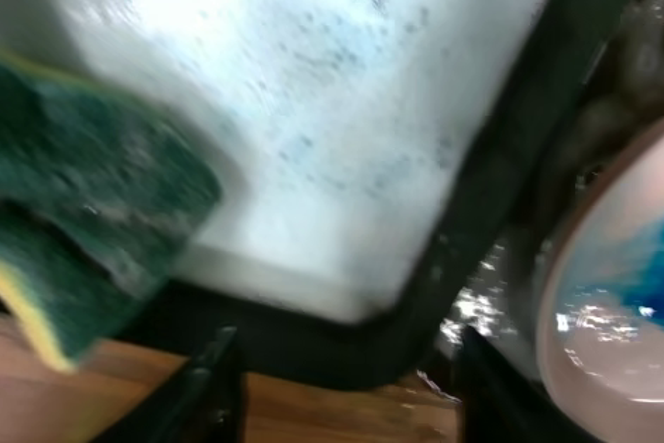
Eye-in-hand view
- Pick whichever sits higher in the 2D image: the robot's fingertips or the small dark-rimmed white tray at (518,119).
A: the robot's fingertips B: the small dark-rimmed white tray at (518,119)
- B
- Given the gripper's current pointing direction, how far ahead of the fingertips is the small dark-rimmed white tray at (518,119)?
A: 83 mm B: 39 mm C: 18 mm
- A
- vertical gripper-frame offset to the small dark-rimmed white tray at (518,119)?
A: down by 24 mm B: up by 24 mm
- B
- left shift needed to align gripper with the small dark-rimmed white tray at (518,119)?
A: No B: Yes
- A
